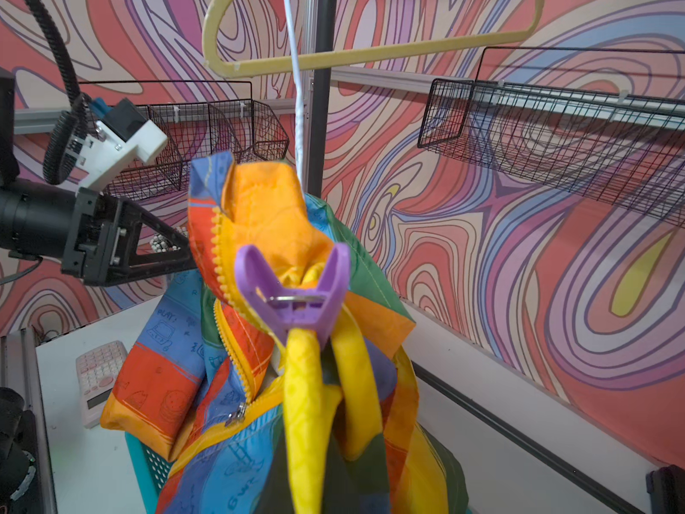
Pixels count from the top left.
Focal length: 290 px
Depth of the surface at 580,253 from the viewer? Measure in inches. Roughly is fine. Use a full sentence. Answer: Along the camera's viewing axis, the surface at 580,253 is 22in out.
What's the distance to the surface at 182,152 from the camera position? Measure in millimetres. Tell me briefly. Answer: The surface at 182,152 lies at roughly 595mm from the camera.
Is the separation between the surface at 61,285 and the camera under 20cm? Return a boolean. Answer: False
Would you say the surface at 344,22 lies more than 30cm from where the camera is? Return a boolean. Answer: True
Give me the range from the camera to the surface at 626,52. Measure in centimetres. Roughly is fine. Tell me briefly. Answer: From the lens, the surface at 626,52 is about 45cm away.
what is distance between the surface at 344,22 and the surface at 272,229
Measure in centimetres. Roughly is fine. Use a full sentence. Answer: From the surface at 344,22 to the surface at 272,229 it is 77cm.
